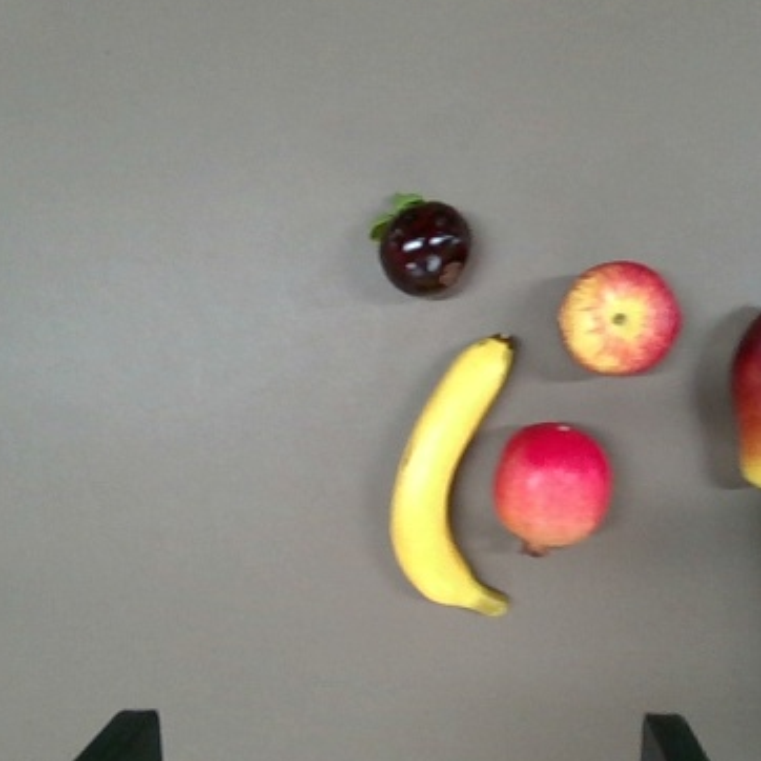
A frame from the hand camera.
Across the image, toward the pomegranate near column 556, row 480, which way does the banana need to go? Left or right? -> right
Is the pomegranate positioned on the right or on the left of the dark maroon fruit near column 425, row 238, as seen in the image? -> right
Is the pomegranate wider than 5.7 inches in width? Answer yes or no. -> no
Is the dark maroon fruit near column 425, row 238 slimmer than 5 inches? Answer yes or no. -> yes
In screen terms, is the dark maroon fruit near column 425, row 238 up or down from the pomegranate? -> up
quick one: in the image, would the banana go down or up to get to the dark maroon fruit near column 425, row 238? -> up
